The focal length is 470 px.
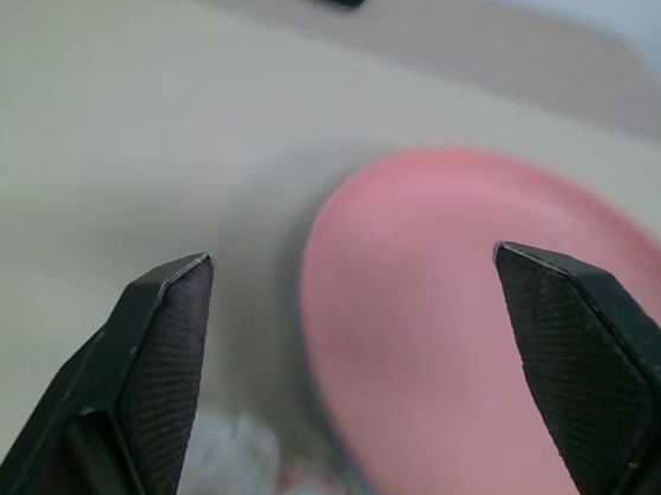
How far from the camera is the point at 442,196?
0.795ft

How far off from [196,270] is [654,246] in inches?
9.96

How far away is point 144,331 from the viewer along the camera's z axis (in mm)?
65

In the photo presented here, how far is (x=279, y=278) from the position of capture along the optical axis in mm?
194

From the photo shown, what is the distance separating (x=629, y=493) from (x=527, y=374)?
1.15 inches

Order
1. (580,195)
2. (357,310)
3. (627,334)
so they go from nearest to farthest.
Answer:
(627,334) → (357,310) → (580,195)

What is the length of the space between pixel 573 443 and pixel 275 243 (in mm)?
147

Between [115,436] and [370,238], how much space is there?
0.158 m

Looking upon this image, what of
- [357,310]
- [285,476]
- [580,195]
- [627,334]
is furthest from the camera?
[580,195]

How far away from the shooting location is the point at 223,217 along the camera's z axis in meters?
0.208

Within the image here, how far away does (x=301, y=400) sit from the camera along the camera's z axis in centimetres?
15.8

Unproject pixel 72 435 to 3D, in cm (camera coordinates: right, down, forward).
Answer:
(-3.1, 2.3, 5.5)

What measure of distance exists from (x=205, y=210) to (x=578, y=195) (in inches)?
7.88

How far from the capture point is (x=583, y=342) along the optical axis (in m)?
0.073

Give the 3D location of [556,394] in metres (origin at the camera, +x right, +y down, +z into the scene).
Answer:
(0.038, 0.025, 0.081)

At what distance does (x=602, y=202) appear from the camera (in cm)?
26.0

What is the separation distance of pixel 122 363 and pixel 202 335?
0.031m

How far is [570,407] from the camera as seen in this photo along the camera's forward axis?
0.077 meters

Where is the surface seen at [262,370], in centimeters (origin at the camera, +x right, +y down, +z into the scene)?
(-2.4, 4.3, 16.3)

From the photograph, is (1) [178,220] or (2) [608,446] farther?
(1) [178,220]

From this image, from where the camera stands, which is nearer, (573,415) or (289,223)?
(573,415)

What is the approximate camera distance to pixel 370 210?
21.2 cm
